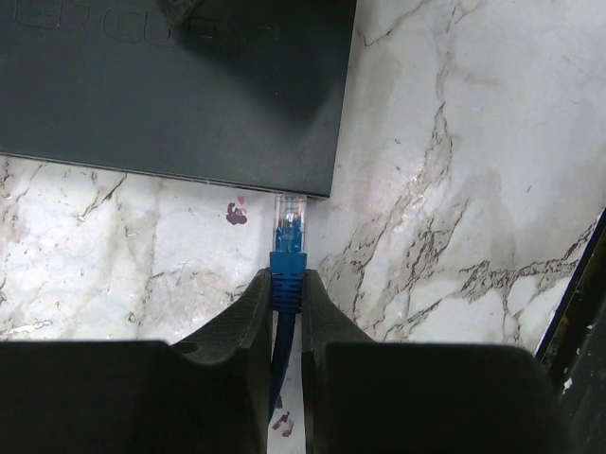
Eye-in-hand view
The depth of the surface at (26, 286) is 0.151 metres.
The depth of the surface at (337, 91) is 0.127 metres.
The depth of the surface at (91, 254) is 0.152 metres.
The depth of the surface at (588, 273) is 0.157 metres.
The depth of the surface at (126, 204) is 0.152 metres.
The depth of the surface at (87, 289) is 0.152 metres.
